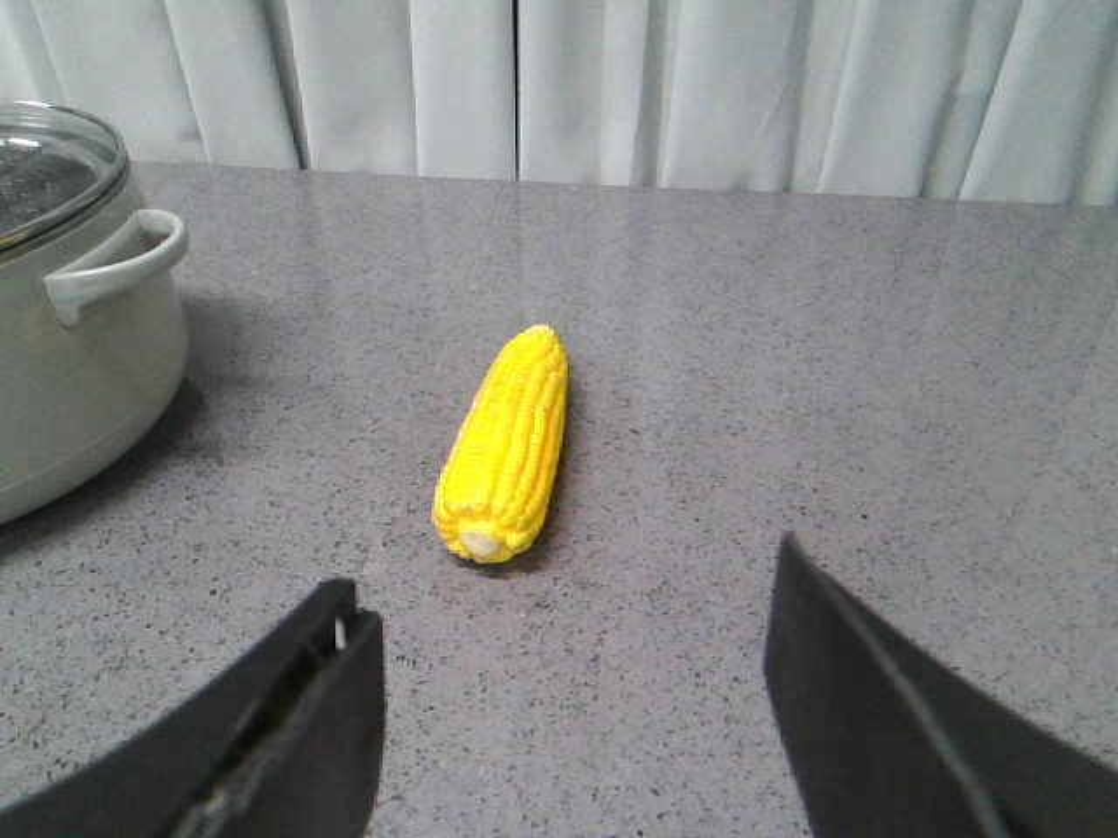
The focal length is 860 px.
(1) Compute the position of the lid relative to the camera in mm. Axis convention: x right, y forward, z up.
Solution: (-256, 454, 126)
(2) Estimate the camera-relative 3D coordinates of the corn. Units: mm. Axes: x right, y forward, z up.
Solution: (-24, 383, -33)
